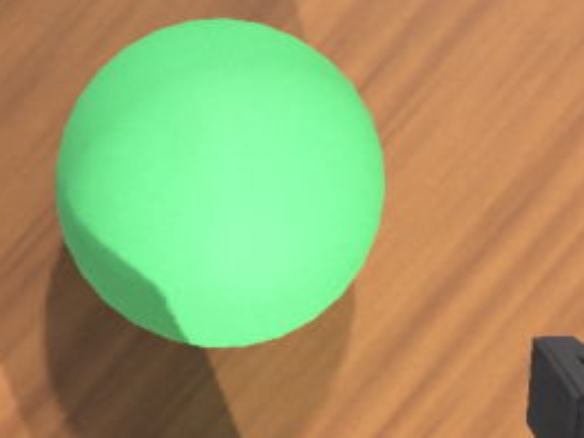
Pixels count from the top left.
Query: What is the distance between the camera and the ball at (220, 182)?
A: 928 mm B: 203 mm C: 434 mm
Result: B
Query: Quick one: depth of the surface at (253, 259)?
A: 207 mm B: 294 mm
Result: A
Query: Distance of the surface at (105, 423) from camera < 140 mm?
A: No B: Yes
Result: A
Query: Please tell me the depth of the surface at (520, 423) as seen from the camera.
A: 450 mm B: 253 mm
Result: B
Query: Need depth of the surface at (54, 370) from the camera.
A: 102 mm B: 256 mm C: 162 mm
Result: B
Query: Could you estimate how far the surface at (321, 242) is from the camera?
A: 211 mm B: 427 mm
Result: A
